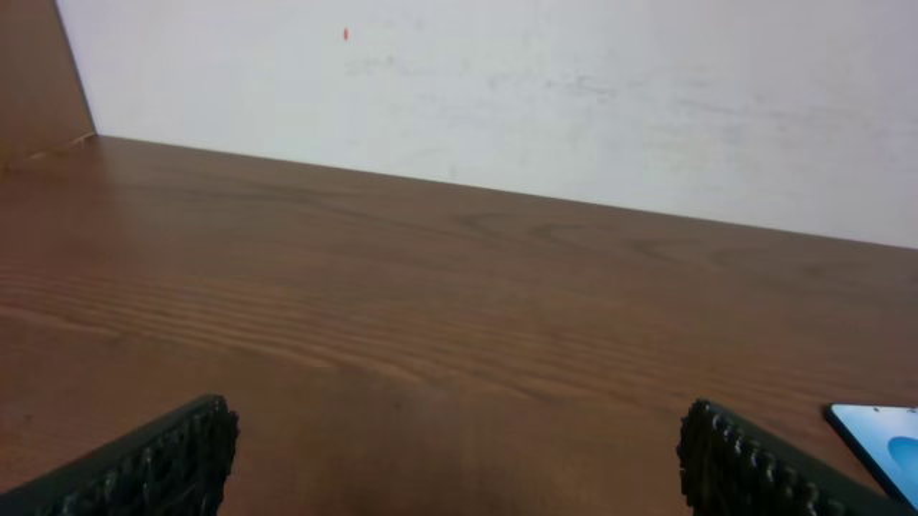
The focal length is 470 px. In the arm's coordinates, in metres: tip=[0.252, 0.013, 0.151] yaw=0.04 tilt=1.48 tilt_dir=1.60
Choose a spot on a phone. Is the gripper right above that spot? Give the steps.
Phone: pixel (878, 429)
Going straight down, the gripper lands: below the image
Offset right in the image ≈ 0.302 m
Offset up in the image ≈ 0.143 m
Image right, in the arm's axes = (cos(yaw), sin(yaw)) = (cos(0.04), sin(0.04)) = (0.999, 0.040)
Image up, in the arm's axes = (-sin(yaw), cos(yaw)) = (-0.040, 0.999)
Move = offset right × image right + offset up × image up = 0.302 × (0.999, 0.040) + 0.143 × (-0.040, 0.999) = (0.296, 0.155) m
Target = tip + move = (0.252, 0.013) + (0.296, 0.155) = (0.548, 0.168) m
Length of the move = √(0.296² + 0.155²) = 0.334 m
Lined up (within 0.02 m)? 0.334 ≥ 0.02, so no
